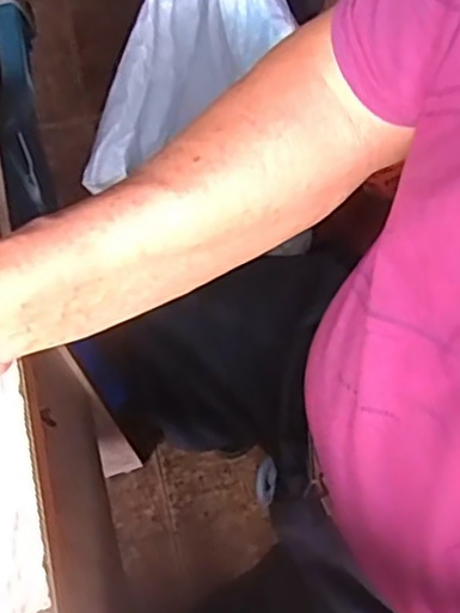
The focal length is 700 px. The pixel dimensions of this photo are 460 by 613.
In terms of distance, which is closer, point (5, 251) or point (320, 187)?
point (5, 251)

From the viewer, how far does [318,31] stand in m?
0.36

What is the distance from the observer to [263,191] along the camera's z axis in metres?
0.36

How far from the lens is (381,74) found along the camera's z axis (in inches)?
12.92

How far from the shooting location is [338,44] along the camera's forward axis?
0.34 metres

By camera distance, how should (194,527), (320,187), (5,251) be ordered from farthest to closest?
(194,527), (320,187), (5,251)

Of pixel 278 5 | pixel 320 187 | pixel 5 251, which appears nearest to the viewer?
pixel 5 251

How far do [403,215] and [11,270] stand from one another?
0.598ft

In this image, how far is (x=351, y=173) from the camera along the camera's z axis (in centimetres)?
37.8

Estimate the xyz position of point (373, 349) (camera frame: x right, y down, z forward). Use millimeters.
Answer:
(75, 22, 361)

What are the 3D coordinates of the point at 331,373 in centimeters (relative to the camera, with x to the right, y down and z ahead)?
(5.9, 3.8, 40.5)

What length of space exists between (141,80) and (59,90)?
2.979 feet

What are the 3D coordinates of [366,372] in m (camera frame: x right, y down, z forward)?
(0.073, 0.035, 0.370)

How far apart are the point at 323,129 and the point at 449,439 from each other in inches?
6.56

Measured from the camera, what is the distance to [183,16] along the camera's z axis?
802 millimetres

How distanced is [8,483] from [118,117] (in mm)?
517

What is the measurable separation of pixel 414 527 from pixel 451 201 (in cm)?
18.2

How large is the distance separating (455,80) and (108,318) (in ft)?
0.68

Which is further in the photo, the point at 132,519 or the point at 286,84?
the point at 132,519

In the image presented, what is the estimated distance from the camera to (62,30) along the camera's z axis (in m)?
1.64

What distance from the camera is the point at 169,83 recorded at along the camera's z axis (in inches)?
34.18

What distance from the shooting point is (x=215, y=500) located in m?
1.12

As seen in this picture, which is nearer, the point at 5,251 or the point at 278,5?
the point at 5,251
